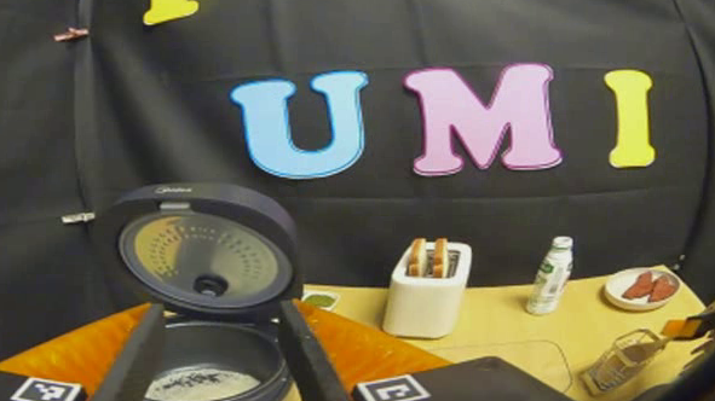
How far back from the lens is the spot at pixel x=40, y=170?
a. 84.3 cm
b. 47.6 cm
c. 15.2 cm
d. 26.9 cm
a

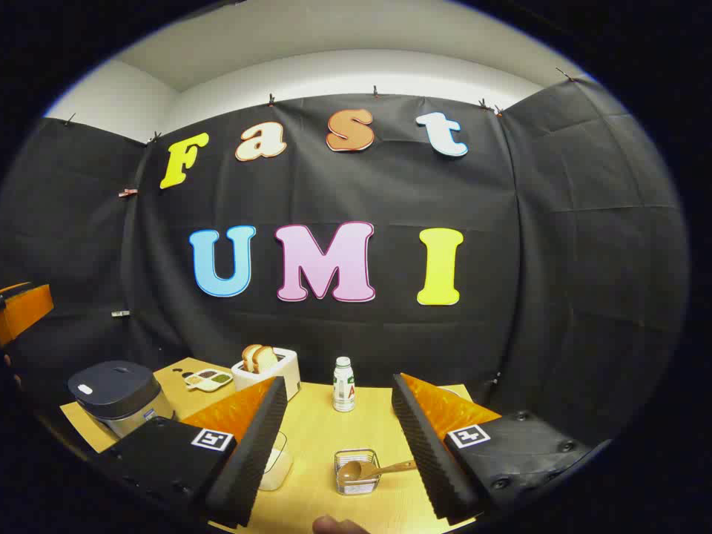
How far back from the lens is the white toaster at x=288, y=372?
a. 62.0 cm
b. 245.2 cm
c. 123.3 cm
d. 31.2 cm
a

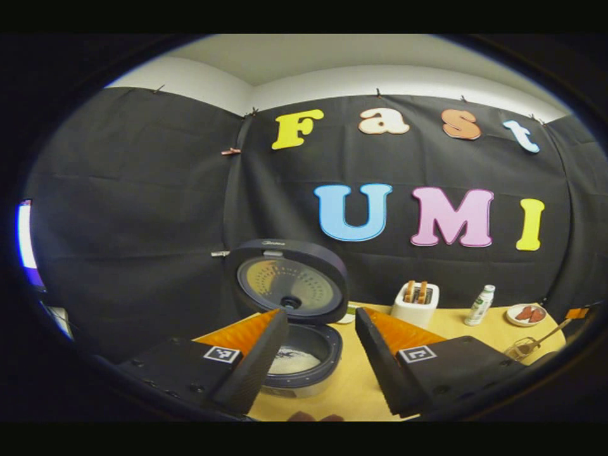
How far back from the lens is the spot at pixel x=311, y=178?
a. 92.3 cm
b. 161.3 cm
a

